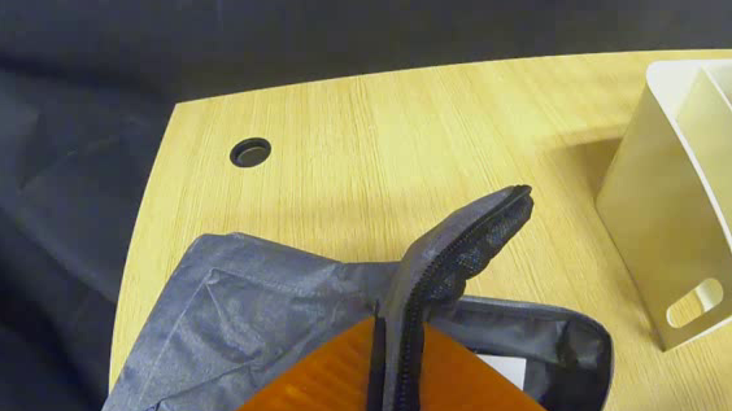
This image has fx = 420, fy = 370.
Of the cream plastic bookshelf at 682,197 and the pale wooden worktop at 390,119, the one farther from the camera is the pale wooden worktop.
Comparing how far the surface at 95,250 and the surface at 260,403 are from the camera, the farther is the surface at 95,250.
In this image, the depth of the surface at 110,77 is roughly 535 mm.
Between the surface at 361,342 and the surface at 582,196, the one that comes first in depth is the surface at 361,342.
